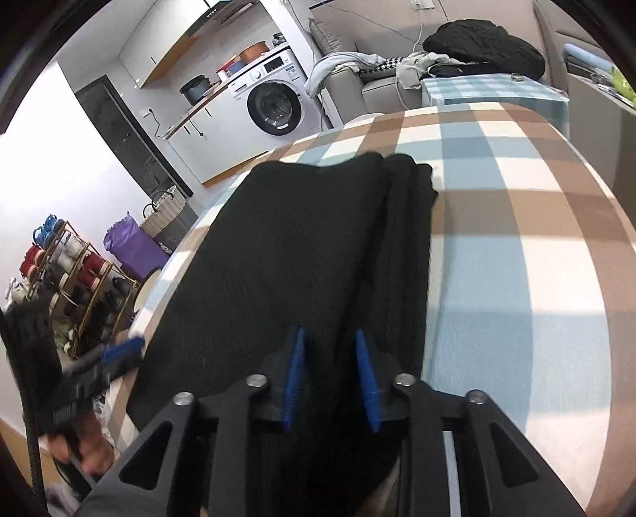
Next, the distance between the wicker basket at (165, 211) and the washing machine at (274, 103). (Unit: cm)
They're about 135.2cm apart.
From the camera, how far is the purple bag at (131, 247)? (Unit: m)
I'd say 1.331m.
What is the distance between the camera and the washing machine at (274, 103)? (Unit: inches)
About 70.6in from the camera.
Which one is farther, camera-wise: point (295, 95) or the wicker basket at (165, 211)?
That's point (295, 95).
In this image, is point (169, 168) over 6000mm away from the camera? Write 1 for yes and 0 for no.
0
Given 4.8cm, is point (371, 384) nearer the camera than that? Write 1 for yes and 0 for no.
0
